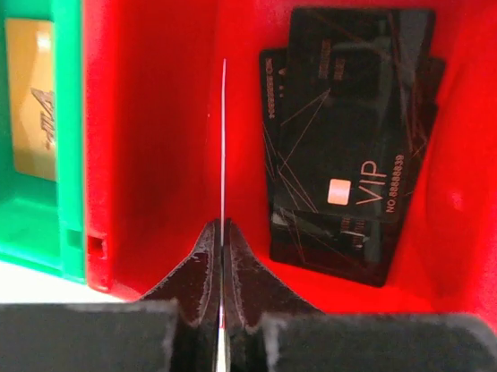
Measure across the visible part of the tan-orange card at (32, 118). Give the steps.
True size ≈ 8.4 cm
Endpoints: (28, 19), (35, 175)
Size in the image = √((35 - 28)² + (175 - 19)²) = 156 px
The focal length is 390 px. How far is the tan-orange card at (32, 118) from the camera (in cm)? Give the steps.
Depth = focal length · true size / size in the image = 390 · 8.4 / 156 = 21.0 cm
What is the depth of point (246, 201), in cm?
18.5
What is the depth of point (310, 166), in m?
0.17
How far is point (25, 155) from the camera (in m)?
0.22
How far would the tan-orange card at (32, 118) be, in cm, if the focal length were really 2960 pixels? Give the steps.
Depth = focal length · true size / size in the image = 2960 · 8.4 / 156 = 159.4 cm
